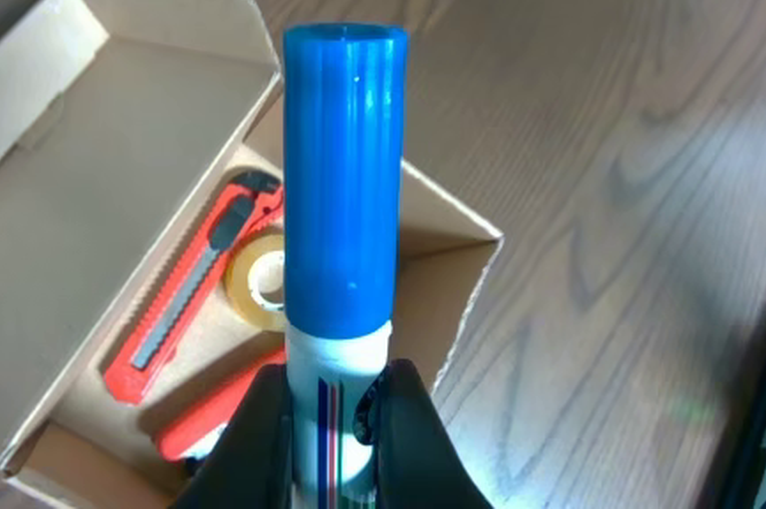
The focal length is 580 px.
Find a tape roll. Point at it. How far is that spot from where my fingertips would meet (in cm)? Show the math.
Where the fingertips would meet: pixel (317, 394), depth ≈ 9.5 cm
Tape roll: pixel (253, 276), depth ≈ 32.4 cm
Forward = object depth − fingertip depth = 32.4 − 9.5 = 22.9 cm
Right of the fingertips ≈ -3.8 cm
Down from the fingertips ≈ 1.4 cm
Straight-line distance = √(forward² + right² + down²) = √(22.9² + (-3.8)² + 1.4²) = 23.3 cm
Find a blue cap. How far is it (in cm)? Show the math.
Pixel: (344, 57)
Edges: (283, 181), (398, 181)
Apparent size = 398 − 283 = 115 px
Actual size ≈ 1.4 cm
Depth = focal length × actual size / apparent size = 580 × 1.4 / 115 = 7.1 cm
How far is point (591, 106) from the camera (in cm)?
45.7
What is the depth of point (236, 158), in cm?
34.6
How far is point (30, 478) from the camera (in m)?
0.204
